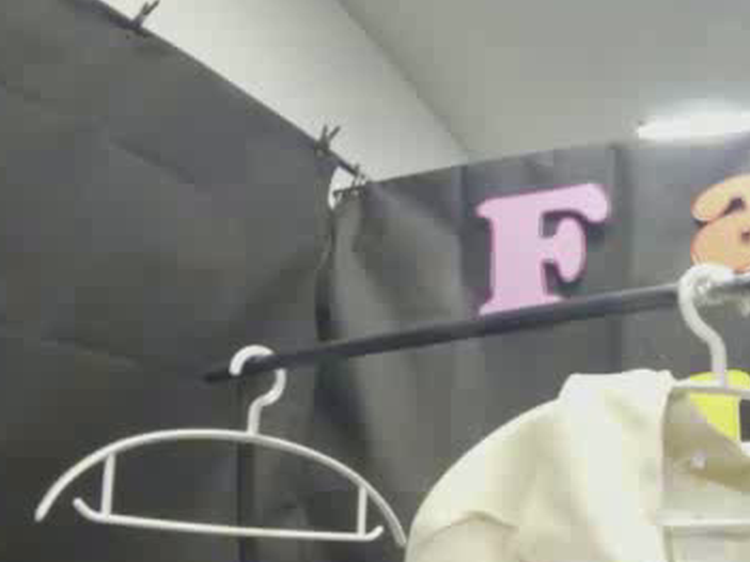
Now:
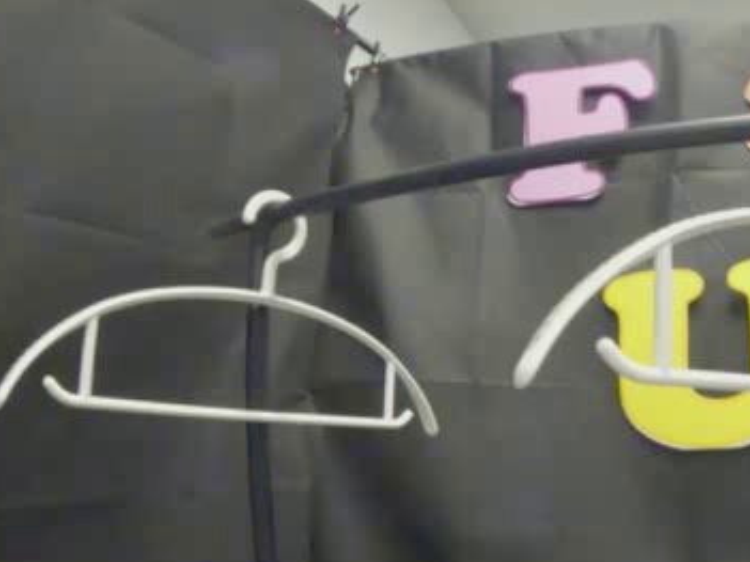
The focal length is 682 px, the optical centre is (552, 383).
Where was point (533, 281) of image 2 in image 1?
[497, 401]
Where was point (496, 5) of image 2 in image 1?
[479, 107]
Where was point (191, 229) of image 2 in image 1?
[189, 356]
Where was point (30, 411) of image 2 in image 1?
[60, 521]
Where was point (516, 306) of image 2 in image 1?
[481, 424]
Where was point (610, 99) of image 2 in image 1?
[568, 223]
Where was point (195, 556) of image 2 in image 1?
out of view
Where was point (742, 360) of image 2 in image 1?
hidden
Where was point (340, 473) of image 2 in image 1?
out of view
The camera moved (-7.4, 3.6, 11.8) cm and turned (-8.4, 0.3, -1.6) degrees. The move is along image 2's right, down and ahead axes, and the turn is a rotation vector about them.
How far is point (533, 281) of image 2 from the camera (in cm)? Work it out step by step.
Same point in image 1: (497, 401)
Lens distortion: too large to triangulate
Estimated depth ≈ 113.5 cm
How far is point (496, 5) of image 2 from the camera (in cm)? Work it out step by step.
Same point in image 1: (479, 107)
Lens distortion: too large to triangulate
Estimated depth ≈ 296.3 cm
